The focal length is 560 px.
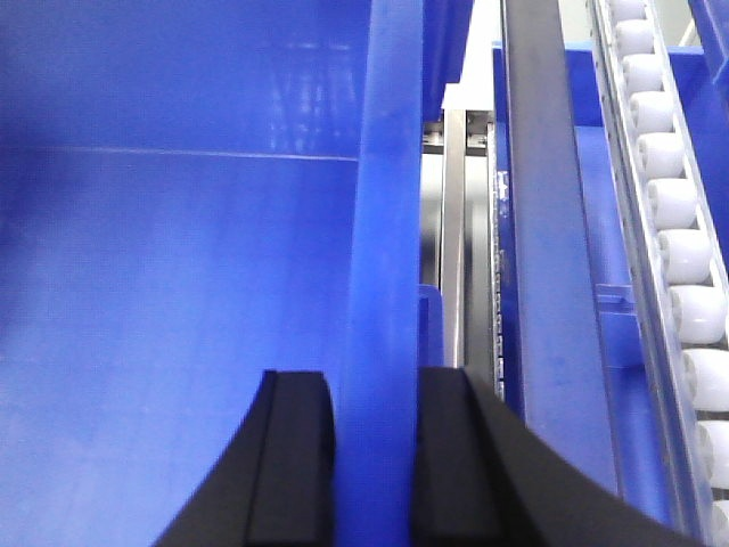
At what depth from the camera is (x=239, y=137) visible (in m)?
0.331

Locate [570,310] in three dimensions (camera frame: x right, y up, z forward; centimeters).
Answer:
(9.7, -2.6, 26.8)

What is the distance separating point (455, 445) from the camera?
0.092 meters

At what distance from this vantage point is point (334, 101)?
301 mm

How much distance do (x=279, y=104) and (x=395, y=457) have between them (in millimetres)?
242

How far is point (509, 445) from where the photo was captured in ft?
0.281

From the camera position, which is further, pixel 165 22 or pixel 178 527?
pixel 165 22

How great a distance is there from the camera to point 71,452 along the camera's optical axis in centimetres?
26.9

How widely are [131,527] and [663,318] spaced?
0.927 ft

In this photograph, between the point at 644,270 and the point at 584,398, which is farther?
the point at 644,270

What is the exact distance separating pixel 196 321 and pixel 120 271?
0.181 ft

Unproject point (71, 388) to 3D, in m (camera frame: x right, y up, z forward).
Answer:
(-0.146, -0.066, 0.283)

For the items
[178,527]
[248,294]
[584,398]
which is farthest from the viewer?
[248,294]

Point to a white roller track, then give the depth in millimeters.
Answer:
(672, 228), 328 millimeters

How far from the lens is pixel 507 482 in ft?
0.255

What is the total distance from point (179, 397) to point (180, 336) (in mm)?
31

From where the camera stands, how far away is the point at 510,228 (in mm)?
303

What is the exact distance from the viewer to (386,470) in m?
0.097
